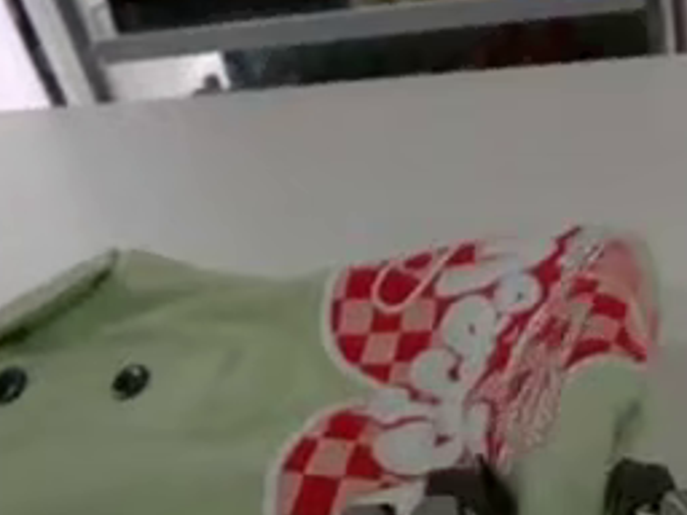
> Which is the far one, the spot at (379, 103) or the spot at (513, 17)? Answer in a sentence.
Comparing the spot at (513, 17) and the spot at (379, 103), the more distant object is the spot at (513, 17).
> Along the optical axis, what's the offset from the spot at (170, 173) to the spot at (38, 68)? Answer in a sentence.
The depth of the spot at (38, 68) minus the depth of the spot at (170, 173) comes out to 83.4 cm.
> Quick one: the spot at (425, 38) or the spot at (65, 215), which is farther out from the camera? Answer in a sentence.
Between the spot at (425, 38) and the spot at (65, 215), the one that lies farther from the camera is the spot at (425, 38).
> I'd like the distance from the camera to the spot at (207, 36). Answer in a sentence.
The distance between the lens and the spot at (207, 36) is 140.3 cm.
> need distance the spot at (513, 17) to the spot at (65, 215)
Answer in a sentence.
Measured in 3D, the distance from the spot at (513, 17) to the spot at (65, 215) is 71.7 cm.
